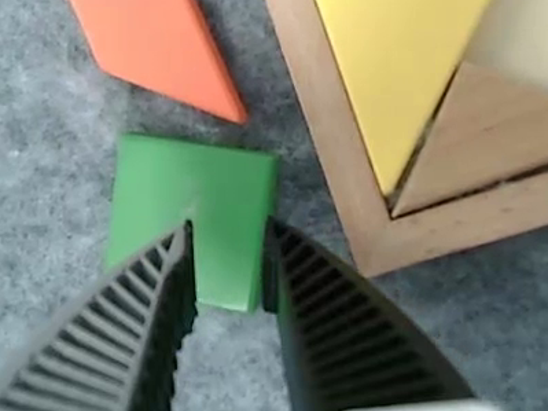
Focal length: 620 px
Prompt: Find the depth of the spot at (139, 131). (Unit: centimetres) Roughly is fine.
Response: 15 centimeters

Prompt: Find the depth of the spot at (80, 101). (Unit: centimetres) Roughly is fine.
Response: 15 centimeters

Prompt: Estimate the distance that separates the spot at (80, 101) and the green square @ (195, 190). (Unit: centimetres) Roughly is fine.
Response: 4 centimeters

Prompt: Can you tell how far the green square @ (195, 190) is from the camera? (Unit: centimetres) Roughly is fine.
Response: 13 centimeters

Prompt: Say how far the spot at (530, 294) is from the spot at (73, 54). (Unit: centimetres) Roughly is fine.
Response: 12 centimeters

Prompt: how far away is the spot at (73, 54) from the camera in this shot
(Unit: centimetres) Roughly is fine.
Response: 15 centimeters

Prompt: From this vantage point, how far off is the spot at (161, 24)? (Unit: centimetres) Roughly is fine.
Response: 13 centimeters

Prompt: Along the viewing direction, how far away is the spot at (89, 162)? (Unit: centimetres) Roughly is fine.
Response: 15 centimeters

